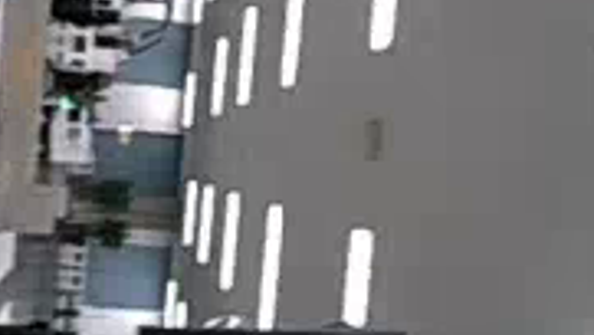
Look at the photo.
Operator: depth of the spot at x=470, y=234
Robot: I'd estimate 3.21 m.
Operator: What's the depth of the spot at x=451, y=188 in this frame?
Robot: Estimated at 3.43 m.
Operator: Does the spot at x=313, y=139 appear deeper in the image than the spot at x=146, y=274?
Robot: no
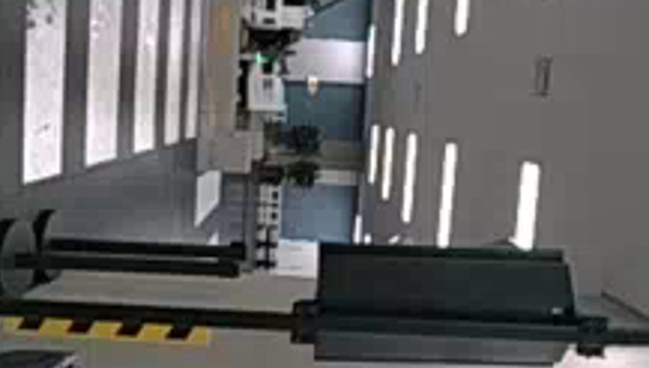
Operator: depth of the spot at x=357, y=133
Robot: I'd estimate 11.93 m.
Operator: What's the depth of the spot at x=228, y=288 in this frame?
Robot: Estimated at 2.66 m.
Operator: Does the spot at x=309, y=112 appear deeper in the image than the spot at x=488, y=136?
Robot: yes
